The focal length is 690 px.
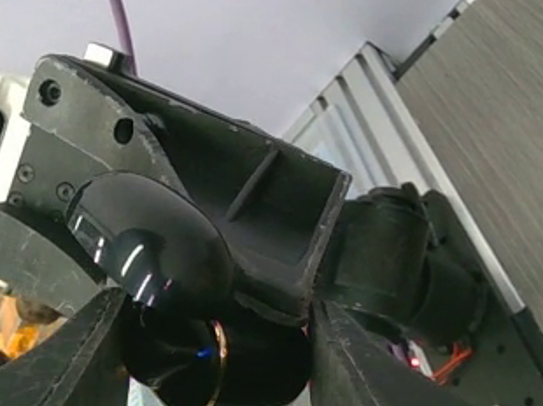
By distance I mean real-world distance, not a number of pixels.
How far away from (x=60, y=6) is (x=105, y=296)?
1.737 feet

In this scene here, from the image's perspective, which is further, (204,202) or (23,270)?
(23,270)

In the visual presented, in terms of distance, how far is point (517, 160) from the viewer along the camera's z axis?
504 millimetres

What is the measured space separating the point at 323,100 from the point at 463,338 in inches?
13.23

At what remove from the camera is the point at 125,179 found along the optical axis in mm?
135

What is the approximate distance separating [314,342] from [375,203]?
27.2cm

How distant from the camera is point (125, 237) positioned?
0.124 m

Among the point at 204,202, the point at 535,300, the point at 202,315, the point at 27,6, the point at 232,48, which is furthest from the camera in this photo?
the point at 232,48

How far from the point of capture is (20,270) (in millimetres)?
204

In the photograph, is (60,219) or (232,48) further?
(232,48)

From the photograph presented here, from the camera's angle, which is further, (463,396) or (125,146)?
(463,396)

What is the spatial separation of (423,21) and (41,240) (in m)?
0.570

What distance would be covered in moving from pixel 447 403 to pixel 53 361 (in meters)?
0.055

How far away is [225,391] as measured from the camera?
12.6 centimetres

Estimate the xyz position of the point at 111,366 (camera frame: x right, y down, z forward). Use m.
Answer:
(-0.029, 0.030, 0.121)

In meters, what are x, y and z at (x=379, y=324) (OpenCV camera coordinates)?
(0.062, 0.071, 0.402)

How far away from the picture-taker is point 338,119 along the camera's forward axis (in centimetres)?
68.7

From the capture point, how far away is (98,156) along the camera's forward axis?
0.624 ft

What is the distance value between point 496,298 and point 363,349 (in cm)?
38.4

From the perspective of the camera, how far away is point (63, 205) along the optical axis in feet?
0.710

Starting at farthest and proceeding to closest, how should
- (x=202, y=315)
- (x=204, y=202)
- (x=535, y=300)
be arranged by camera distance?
(x=535, y=300) > (x=204, y=202) > (x=202, y=315)

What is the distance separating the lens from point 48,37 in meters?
0.623

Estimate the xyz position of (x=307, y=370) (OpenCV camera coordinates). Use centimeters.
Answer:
(0.7, 3.3, 13.5)
